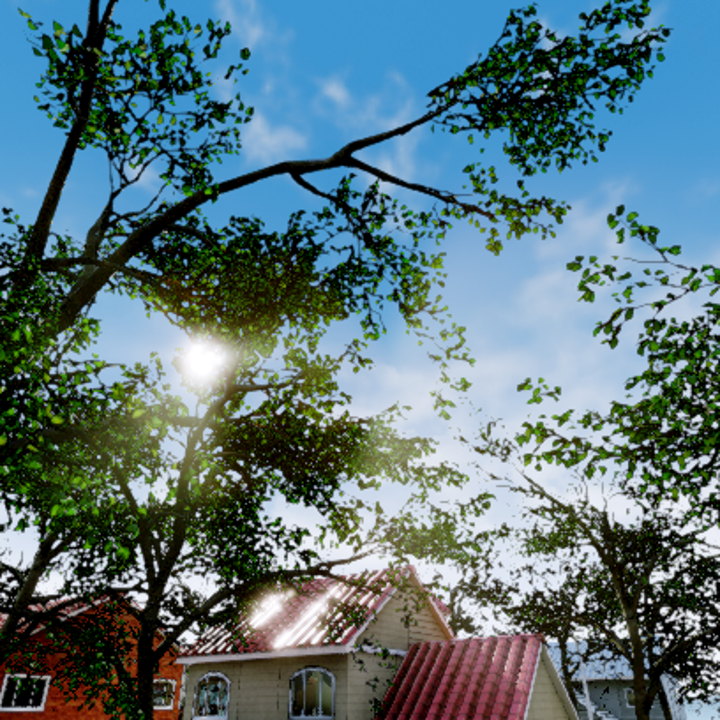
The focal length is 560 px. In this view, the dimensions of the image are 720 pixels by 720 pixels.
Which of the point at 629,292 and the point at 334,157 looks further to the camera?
the point at 334,157

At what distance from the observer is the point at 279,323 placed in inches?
436

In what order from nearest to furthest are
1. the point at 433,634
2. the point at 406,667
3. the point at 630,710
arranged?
the point at 406,667 → the point at 433,634 → the point at 630,710

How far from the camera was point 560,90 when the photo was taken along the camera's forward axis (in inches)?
613

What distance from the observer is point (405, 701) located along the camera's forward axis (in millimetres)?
18423

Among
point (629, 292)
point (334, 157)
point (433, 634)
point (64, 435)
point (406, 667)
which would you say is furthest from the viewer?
point (433, 634)

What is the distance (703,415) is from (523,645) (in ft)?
52.2

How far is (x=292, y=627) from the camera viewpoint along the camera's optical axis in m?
20.8

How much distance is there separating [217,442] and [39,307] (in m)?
6.09

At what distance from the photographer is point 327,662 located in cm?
1853

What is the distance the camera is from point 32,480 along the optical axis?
927 centimetres

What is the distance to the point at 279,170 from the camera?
17.1m

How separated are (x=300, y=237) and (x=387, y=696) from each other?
16904 mm

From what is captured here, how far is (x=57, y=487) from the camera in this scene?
1020 cm

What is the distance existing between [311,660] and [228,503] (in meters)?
9.92

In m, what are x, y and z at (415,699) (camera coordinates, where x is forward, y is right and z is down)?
(18.23, 1.90, 11.54)

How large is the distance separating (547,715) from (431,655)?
4.32m

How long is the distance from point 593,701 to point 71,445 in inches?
1788

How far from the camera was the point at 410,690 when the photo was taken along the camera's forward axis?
741 inches

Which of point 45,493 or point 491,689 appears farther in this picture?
point 491,689

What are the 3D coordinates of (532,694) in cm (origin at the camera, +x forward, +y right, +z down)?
(1731, 556, 1082)

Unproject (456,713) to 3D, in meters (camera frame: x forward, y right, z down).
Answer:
(16.90, 3.04, 11.18)

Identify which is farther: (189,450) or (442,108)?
(442,108)
